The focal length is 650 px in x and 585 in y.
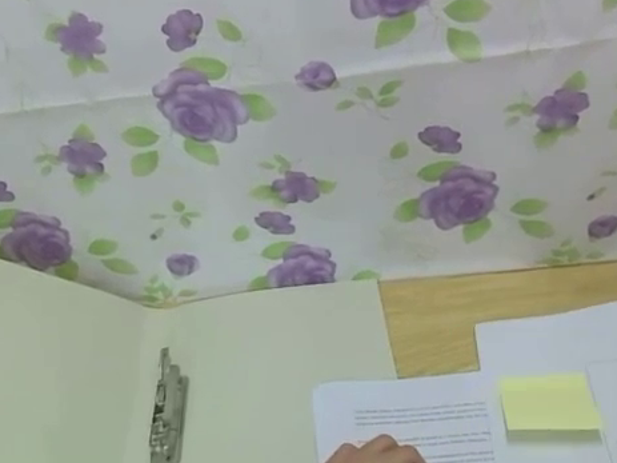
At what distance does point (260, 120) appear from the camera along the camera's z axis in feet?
1.979

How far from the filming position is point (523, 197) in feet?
2.167

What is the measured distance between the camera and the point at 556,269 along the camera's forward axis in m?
0.729

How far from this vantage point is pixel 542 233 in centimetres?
69.0

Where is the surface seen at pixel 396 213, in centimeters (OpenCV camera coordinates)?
(9.1, -2.1, 68.3)

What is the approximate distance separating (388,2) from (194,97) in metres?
0.195

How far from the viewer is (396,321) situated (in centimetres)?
69.1

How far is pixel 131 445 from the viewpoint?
2.000 ft

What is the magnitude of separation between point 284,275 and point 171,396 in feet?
0.618

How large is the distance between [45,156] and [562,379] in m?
0.542

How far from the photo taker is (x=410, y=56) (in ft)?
1.818

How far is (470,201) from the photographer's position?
67.2cm

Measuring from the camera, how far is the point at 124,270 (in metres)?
0.728

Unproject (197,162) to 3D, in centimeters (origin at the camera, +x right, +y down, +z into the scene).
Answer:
(-10.9, -7.5, 63.8)

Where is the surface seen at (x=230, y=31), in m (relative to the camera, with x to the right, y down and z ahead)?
(-0.066, -0.185, 0.538)

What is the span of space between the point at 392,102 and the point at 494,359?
0.947 ft

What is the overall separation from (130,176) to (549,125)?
1.329ft

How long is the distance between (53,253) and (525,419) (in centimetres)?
51.6
